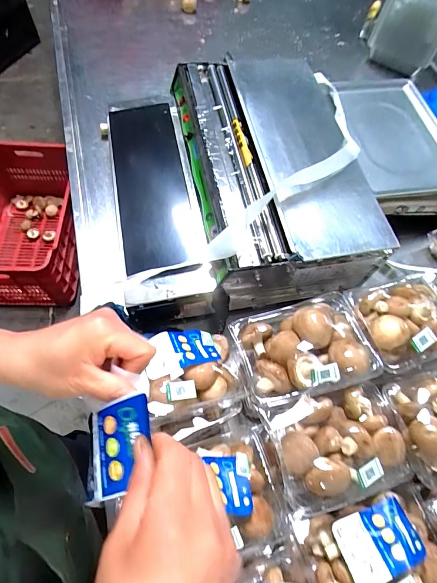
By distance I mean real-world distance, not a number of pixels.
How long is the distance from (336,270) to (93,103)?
2.290ft

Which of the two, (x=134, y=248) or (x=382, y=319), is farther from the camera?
(x=134, y=248)

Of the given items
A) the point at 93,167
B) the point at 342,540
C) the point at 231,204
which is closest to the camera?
the point at 342,540

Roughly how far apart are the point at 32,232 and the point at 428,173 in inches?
55.39

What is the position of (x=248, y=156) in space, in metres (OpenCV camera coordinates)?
(0.052, -0.235, 0.599)

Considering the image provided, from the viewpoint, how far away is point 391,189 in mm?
662

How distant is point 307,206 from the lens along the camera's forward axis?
561 millimetres

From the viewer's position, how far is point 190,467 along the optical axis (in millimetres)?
214

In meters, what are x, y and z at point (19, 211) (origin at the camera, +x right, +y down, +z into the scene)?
(-0.851, -0.343, 1.475)

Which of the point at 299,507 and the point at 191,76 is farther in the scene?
the point at 191,76

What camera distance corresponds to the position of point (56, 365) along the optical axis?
0.26 metres

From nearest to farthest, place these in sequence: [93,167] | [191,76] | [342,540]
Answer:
[342,540] < [191,76] < [93,167]

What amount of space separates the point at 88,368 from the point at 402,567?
37.9 centimetres

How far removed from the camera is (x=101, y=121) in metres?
0.81

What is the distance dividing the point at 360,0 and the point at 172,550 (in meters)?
1.53

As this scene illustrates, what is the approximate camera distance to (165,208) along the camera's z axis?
0.60 metres

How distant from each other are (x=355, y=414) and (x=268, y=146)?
0.45 m

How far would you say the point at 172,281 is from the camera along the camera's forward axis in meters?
0.58

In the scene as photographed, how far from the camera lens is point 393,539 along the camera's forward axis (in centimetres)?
36.9

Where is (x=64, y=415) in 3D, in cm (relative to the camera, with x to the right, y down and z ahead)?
(-56.2, 45.1, 125.7)

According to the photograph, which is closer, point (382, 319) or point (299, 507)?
point (299, 507)

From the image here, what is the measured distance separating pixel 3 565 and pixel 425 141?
91.6 cm

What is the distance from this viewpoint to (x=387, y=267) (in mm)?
714
